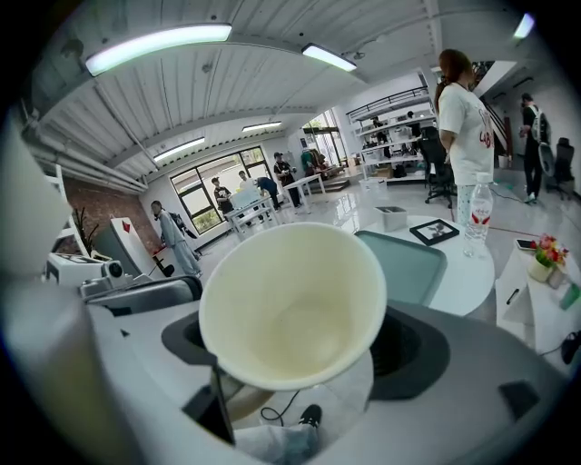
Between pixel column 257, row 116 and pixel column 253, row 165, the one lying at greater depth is pixel column 253, row 165.
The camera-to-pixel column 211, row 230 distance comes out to 4.23m.
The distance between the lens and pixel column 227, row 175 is 4.25m.
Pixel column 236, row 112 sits 2.38m from the camera.
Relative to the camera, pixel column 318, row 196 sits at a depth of 4.10m.
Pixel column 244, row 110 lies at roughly 2.46m from the camera.
